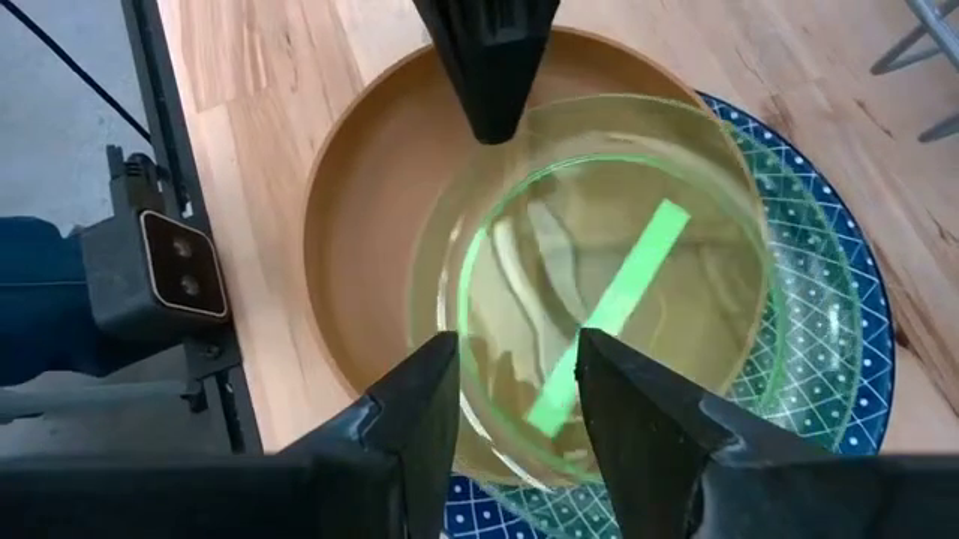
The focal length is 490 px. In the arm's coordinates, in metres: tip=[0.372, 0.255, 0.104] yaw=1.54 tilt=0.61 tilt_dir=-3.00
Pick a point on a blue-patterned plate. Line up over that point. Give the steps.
Blue-patterned plate: at (830, 399)
Spot straight below the gripper: (531, 361)
Error right in the picture ≈ 0.116 m
Error up in the picture ≈ -0.012 m
Picture right, in the arm's axes = (cos(yaw), sin(yaw)) = (cos(1.54), sin(1.54)) = (0.031, 1.000)
Picture up, in the arm's axes = (-sin(yaw), cos(yaw)) = (-1.000, 0.031)
Move = error right × picture right + error up × picture up = 0.116 × (0.031, 1.000) + (-0.012) × (-1.000, 0.031) = (0.016, 0.116) m
Target = tip + move = (0.372, 0.255) + (0.016, 0.116) = (0.388, 0.371) m
Distance to move = √(0.016² + 0.116²) = 0.117 m
Lined up before the move (within 0.02 m)? 0.117 ≥ 0.02, so no
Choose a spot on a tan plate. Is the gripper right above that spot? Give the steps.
Tan plate: at (400, 142)
Spot straight below the gripper: (531, 361)
Error right in the picture ≈ -0.054 m
Error up in the picture ≈ 0.092 m
Picture right, in the arm's axes = (cos(yaw), sin(yaw)) = (cos(1.54), sin(1.54)) = (0.031, 1.000)
Picture up, in the arm's axes = (-sin(yaw), cos(yaw)) = (-1.000, 0.031)
Move = error right × picture right + error up × picture up = -0.054 × (0.031, 1.000) + 0.092 × (-1.000, 0.031) = (-0.094, -0.051) m
Target = tip + move = (0.372, 0.255) + (-0.094, -0.051) = (0.278, 0.204) m
Distance to move = √((-0.094)² + (-0.051)²) = 0.107 m
Lined up (within 0.02 m)? 0.107 ≥ 0.02, so no
